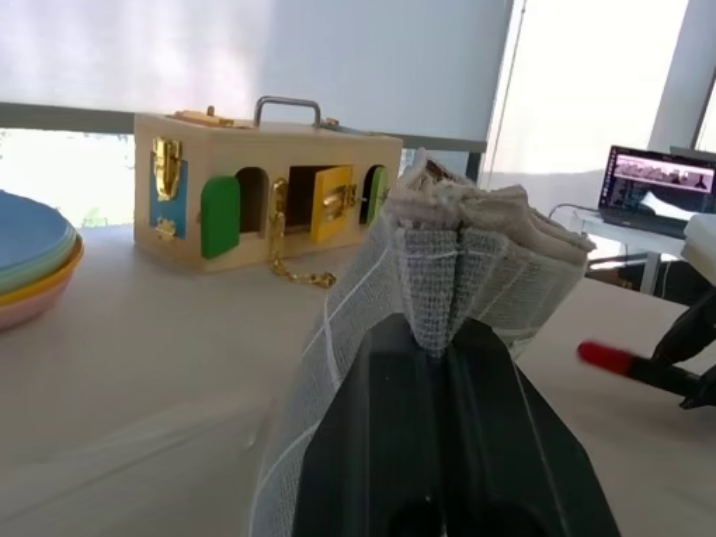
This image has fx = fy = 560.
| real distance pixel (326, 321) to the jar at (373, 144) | Not found. |
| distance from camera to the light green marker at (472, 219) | Light green marker not found. |
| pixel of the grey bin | Not in frame. |
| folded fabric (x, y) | (475, 248) |
